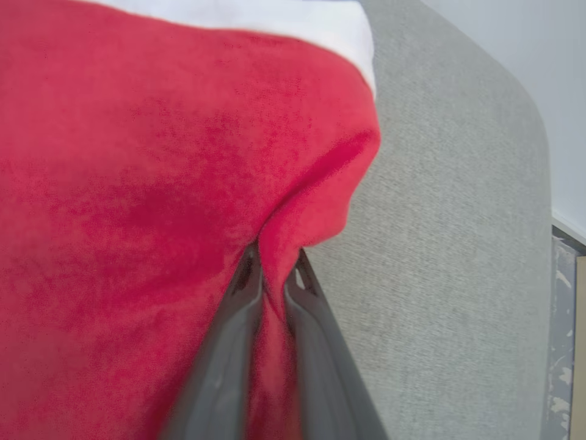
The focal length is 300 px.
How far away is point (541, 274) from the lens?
9.83 inches

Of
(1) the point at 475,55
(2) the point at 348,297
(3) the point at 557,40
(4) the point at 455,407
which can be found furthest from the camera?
(3) the point at 557,40

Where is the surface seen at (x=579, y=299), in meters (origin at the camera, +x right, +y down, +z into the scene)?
(0.835, 0.229, 0.839)

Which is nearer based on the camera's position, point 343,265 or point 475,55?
point 343,265

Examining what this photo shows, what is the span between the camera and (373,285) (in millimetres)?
160

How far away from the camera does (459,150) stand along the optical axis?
0.725 ft

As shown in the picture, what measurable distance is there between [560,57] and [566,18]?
59 mm

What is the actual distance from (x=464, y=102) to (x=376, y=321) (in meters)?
0.19

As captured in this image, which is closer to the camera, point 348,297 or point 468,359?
point 348,297

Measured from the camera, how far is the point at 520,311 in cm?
22.1

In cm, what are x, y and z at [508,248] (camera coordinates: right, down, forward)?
(16.5, 2.2, 22.8)

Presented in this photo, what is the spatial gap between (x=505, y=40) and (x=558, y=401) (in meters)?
0.84

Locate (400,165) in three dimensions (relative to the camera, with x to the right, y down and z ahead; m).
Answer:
(0.066, -0.033, 0.187)

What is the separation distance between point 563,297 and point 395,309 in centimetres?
100.3

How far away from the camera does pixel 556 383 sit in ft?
2.35

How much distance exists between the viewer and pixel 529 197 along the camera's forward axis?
267 millimetres

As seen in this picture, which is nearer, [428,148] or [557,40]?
[428,148]

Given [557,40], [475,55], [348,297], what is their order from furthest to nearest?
[557,40] > [475,55] > [348,297]

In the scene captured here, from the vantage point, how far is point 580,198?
0.67 meters

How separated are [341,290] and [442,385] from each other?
0.303 ft

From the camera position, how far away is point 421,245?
0.596 feet

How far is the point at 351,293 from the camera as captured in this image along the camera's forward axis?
0.15 m

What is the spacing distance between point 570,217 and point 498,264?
0.75 meters
